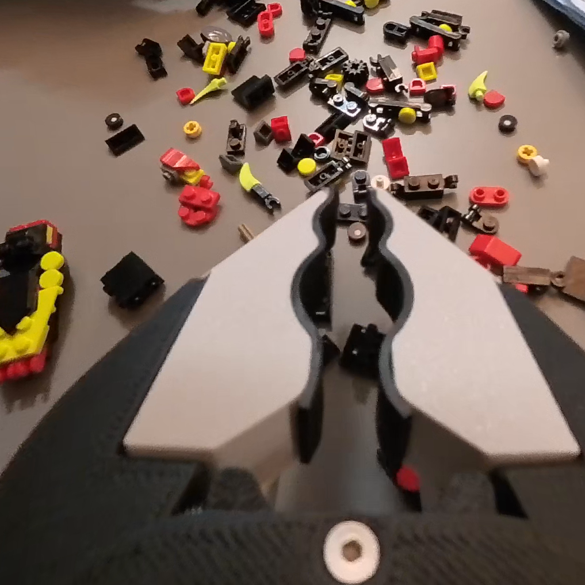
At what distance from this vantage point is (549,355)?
0.075m

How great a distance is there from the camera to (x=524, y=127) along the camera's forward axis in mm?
187

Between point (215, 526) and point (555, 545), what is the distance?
1.48 inches

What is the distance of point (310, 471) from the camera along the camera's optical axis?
0.161 metres

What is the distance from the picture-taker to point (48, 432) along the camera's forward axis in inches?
2.93

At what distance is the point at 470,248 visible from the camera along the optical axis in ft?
0.559

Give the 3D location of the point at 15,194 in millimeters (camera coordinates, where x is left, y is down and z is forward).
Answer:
(126, -49, 232)

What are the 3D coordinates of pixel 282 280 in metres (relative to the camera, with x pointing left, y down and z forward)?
(0.001, -0.003, 0.096)

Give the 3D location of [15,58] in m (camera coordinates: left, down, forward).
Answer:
(0.153, -0.135, 0.270)

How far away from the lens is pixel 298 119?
0.704 feet

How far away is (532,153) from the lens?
0.179 meters

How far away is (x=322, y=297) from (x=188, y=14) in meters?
0.196

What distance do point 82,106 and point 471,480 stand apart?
25.7 cm

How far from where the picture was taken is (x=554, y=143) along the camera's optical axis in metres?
0.182

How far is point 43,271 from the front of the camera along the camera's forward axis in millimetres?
200
